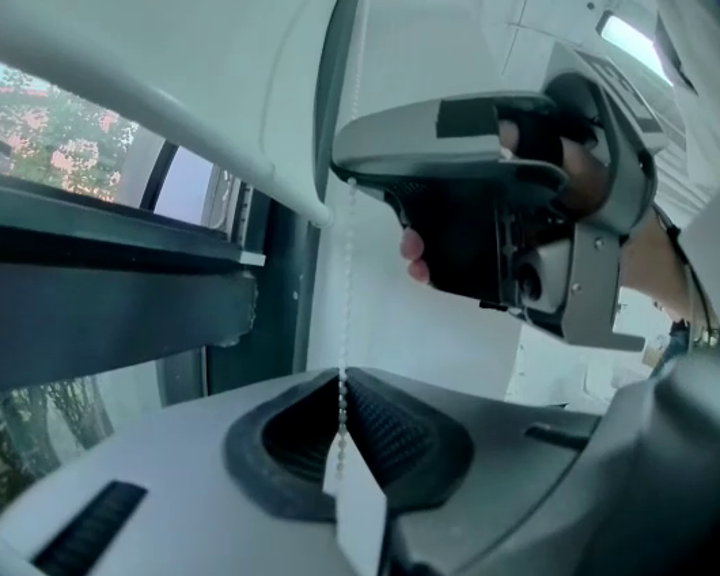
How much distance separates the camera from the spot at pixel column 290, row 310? roughly 19.6 centimetres
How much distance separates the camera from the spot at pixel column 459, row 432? roughly 4.1 centimetres
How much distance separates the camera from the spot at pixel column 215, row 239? roughly 12.5 centimetres
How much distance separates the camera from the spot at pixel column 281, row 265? roughly 19.5 centimetres
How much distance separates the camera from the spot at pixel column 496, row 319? roughly 18.9 centimetres
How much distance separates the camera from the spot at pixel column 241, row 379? roughly 21.2 centimetres
